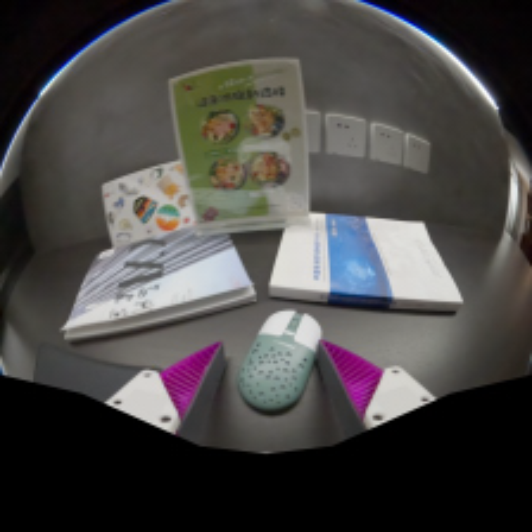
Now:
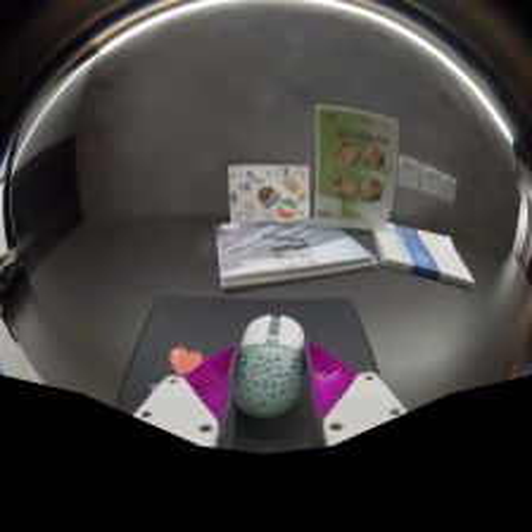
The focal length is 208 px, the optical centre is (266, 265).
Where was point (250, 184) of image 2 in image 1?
[124, 198]
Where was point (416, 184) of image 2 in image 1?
[362, 149]
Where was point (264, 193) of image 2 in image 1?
[139, 205]
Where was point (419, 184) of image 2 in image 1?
[366, 148]
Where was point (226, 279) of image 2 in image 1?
[67, 330]
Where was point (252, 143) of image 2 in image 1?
[126, 149]
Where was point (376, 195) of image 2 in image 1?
[280, 176]
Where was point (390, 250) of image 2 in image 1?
[289, 266]
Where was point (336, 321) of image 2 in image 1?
hidden
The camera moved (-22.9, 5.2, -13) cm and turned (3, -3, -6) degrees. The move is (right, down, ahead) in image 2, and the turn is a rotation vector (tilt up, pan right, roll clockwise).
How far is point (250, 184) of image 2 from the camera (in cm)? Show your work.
Match in image 1: (124, 198)
Lens distortion: too large to triangulate
Depth ≈ 50.2 cm
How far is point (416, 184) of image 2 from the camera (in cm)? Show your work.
Match in image 1: (362, 149)
Lens distortion: too large to triangulate
Depth ≈ 48.3 cm
